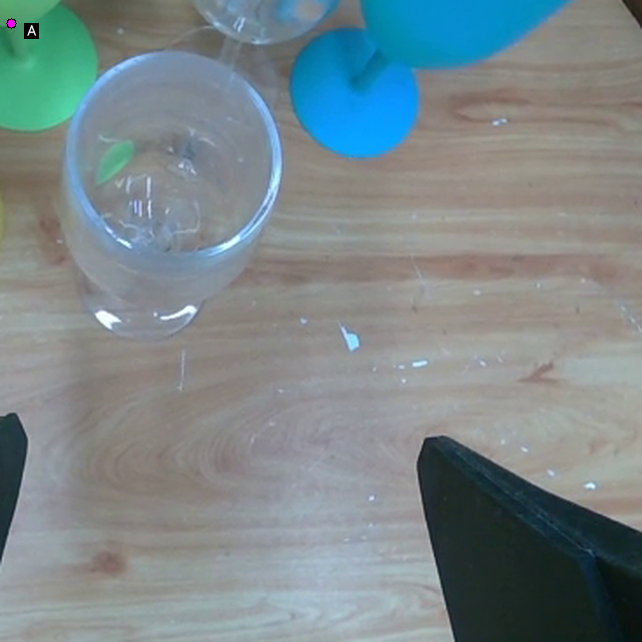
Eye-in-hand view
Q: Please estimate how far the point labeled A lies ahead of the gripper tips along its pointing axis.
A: Approximately 18.4 cm.
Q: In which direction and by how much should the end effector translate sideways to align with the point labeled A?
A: Left 8.5 cm.
